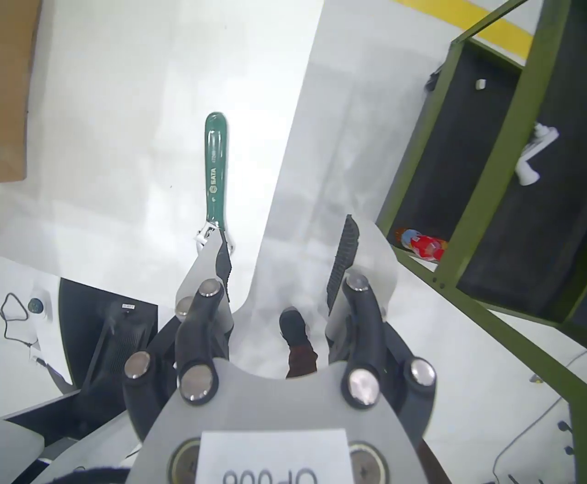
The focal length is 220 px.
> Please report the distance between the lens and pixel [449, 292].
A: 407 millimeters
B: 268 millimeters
A
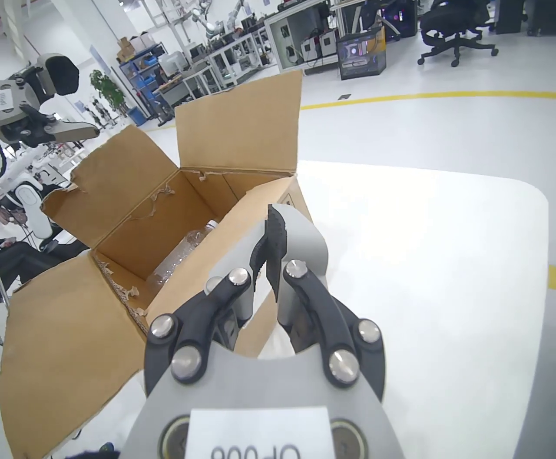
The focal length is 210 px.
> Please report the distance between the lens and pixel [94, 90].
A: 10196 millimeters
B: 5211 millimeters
B
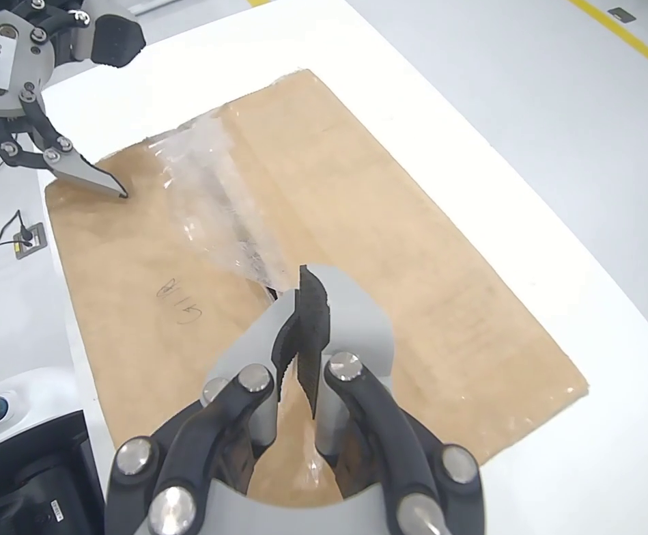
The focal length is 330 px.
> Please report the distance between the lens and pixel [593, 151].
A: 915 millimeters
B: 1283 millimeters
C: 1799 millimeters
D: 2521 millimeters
B
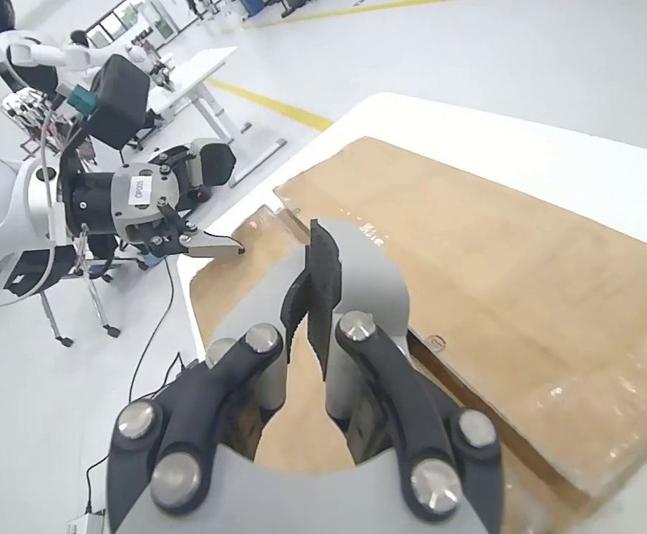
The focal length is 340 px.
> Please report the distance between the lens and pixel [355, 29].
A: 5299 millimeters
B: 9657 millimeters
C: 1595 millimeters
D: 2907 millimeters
D
